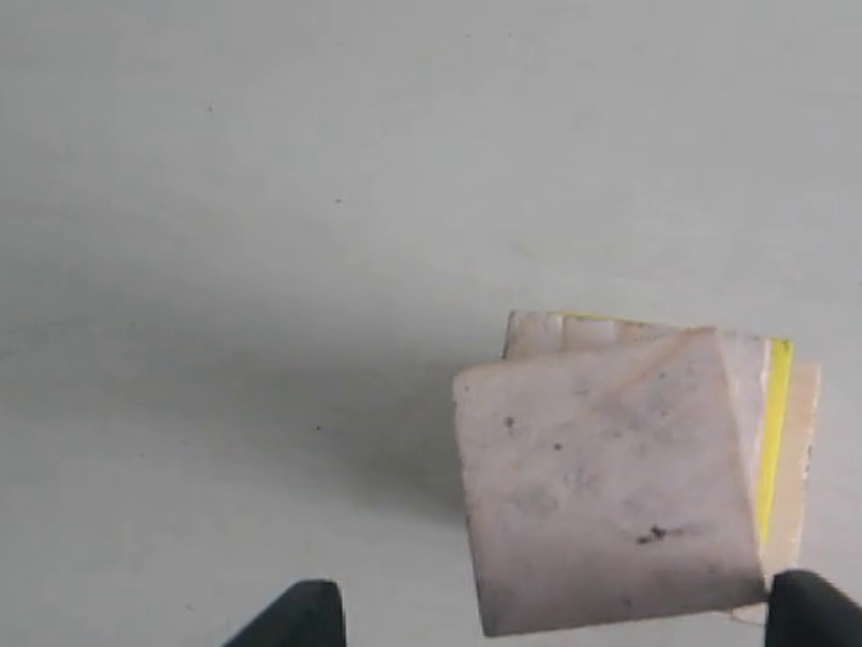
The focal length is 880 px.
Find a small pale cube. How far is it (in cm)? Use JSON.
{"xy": [604, 483], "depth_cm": 12.2}
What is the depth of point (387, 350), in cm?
37.8
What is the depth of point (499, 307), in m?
0.369
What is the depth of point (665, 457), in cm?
12.1
